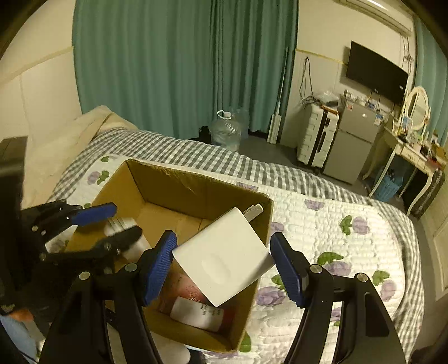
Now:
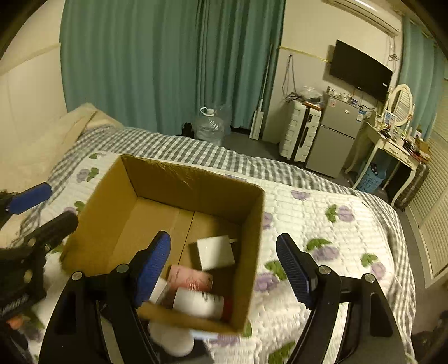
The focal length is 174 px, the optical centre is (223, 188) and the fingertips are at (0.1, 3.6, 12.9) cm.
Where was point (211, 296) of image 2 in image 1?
[210, 308]
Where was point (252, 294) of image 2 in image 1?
[252, 306]
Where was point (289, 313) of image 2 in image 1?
[292, 331]
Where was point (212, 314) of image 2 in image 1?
[209, 327]
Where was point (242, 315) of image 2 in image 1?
[240, 327]
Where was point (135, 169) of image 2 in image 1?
[141, 174]
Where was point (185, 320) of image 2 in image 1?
[182, 331]
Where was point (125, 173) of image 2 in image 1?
[131, 177]
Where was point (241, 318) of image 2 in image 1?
[239, 330]
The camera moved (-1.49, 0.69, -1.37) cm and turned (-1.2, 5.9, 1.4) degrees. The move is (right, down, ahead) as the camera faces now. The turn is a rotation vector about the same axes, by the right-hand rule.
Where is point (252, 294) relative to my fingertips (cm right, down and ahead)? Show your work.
Match in image 1: (252, 306)
Lens distortion: large, but it mostly cancels out here
Corrected for the turn = (252, 306) rotated by (1.2, -5.9, -1.4) degrees = (236, 299)
Shift in x = 236 - 252 = -16 px
Pixels from centre = 236 - 223 = 13 px
Depth = (focal length * move right - pixels from centre * move ahead) / shift = (174 * (-1.49) - 13 * (-1.37)) / (-16) = (-259.26 - (-17.81)) / (-16) = -241.45 / (-16) = 15.1 cm
Right of the camera: about 2.9 cm
Down from the camera: about 10.9 cm
Offset = (right, down, depth) - fingertips = (2.9, 10.9, 15.1) - (0.1, 3.6, 12.9) = (2.8, 7.3, 2.2) cm
Between the fingers? no
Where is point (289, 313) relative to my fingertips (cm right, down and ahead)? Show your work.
Match in image 1: (292, 331)
Lens distortion: too large to triangulate
Depth by eye: about 18.5 cm
Right of the camera: about 9.4 cm
Down from the camera: about 17.8 cm
Offset = (right, down, depth) - fingertips = (9.4, 17.8, 18.5) - (0.1, 3.6, 12.9) = (9.3, 14.2, 5.6) cm
Between the fingers? no
